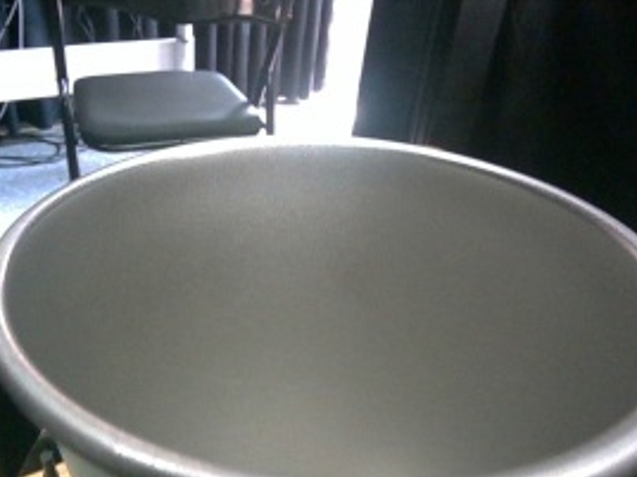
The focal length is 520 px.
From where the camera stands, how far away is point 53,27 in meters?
0.817

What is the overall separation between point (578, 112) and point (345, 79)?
125.6cm

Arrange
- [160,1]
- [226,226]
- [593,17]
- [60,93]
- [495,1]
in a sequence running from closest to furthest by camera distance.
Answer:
[226,226] < [160,1] < [60,93] < [593,17] < [495,1]

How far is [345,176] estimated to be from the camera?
0.132 metres

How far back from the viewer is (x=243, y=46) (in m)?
2.055

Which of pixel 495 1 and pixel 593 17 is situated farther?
pixel 495 1

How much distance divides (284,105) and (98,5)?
4.969ft

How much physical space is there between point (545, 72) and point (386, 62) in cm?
37.1

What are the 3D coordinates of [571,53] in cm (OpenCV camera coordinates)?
(55.6, -41.3, 122.2)

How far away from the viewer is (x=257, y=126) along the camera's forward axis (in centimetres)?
105.9

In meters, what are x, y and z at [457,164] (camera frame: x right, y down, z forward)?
(0.030, -0.016, 0.119)

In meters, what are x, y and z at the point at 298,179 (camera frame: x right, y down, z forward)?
(-0.005, -0.015, 0.131)

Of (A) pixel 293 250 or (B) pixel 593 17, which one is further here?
(B) pixel 593 17

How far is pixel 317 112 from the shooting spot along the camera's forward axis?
2.287 metres

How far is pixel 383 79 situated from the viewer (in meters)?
1.386

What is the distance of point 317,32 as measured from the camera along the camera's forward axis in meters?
2.154

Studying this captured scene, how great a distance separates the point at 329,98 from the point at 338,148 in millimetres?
2322

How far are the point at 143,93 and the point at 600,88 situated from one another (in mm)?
983

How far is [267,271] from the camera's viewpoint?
0.126m

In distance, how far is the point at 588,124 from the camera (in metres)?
1.222

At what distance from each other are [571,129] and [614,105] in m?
0.103

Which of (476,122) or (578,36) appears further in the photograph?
(476,122)

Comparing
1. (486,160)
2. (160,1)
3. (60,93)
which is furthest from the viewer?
(486,160)
